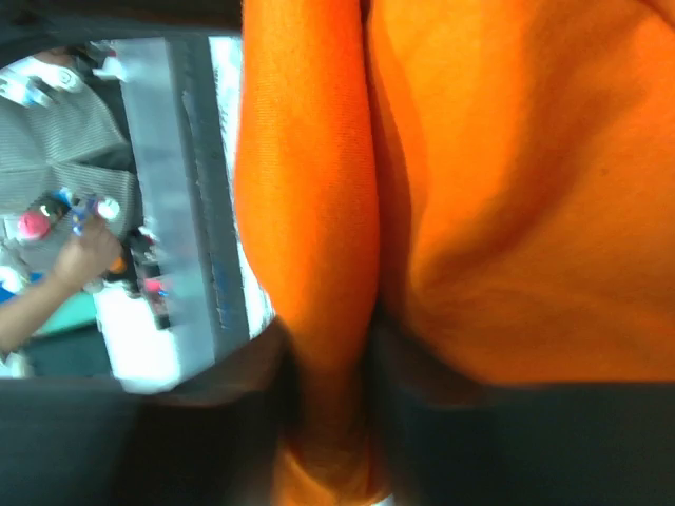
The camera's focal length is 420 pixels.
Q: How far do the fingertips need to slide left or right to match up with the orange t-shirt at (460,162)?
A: Right 0.028 meters
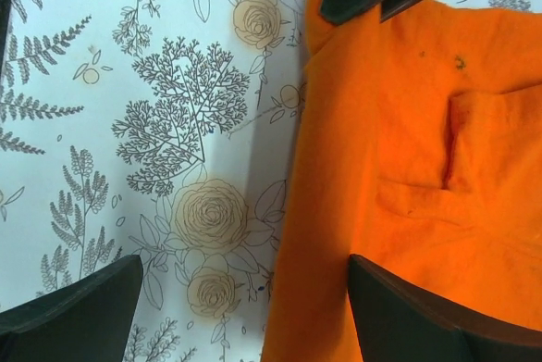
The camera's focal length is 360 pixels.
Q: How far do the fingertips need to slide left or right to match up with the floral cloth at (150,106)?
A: Left 0.047 meters
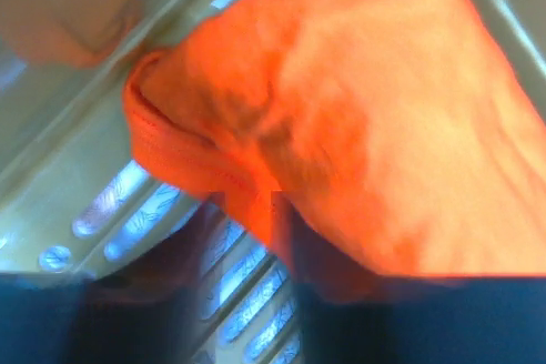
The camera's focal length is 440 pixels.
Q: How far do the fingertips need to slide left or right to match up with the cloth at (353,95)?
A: Right 0.036 meters
